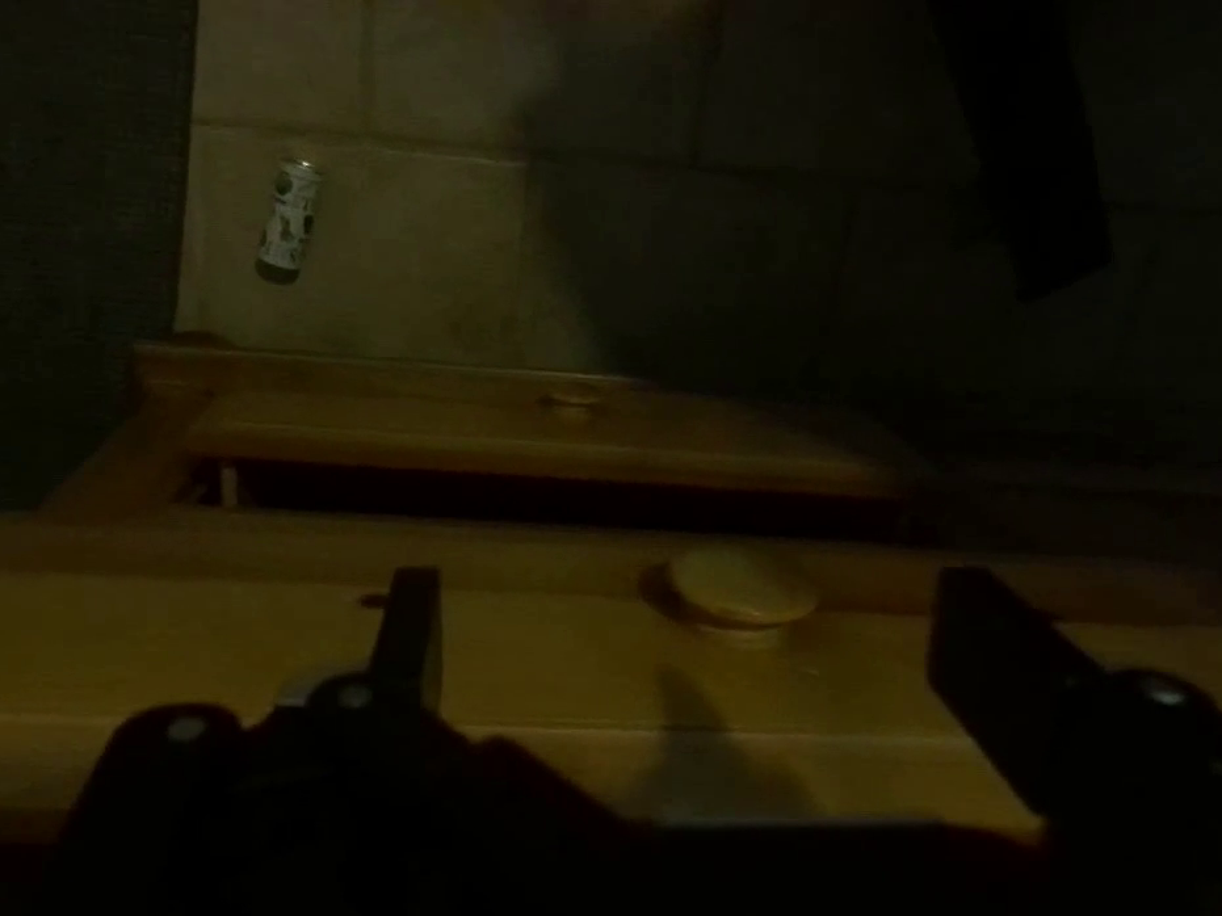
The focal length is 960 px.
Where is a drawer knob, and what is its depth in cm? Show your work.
Pixel: (740, 585)
Edges: (667, 571), (799, 619)
Size in pixels = sqrt((799 - 667)^2 + (619 - 571)^2) = 140 px
True size: about 4.0 cm
Distance from the camera = focal length * true size / size in pixels = 960 * 4.0 / 140 = 27.4 cm
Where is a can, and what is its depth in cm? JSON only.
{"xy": [289, 218], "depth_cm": 83.1}
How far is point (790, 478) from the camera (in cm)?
66.5
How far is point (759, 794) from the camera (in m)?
0.224
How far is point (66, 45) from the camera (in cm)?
78.3
